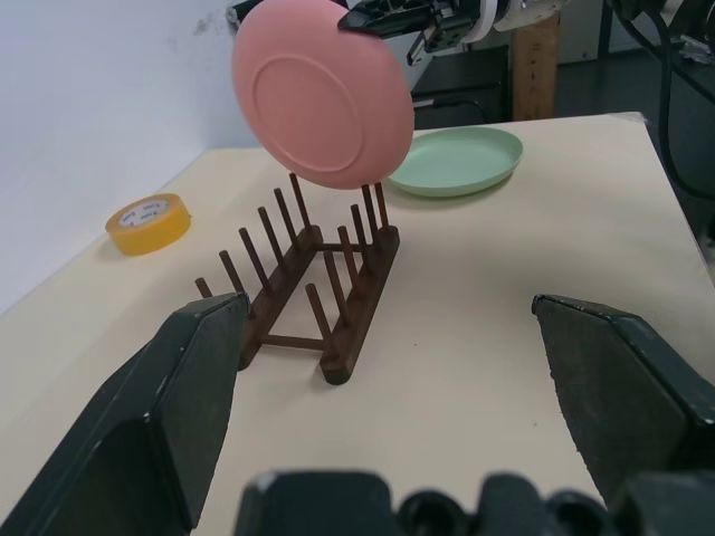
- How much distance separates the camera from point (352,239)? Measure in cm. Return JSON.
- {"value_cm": 51}
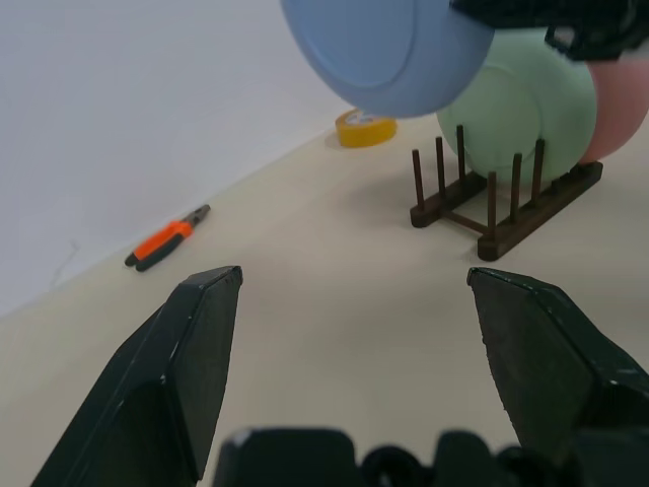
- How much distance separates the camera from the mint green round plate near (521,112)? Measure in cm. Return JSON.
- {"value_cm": 37}
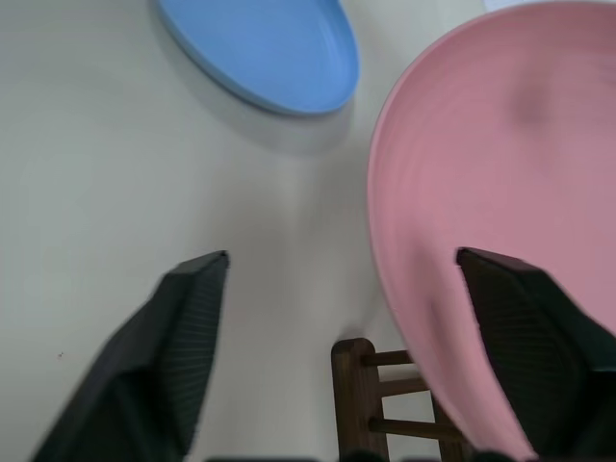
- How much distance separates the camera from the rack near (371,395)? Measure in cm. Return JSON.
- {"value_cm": 23}
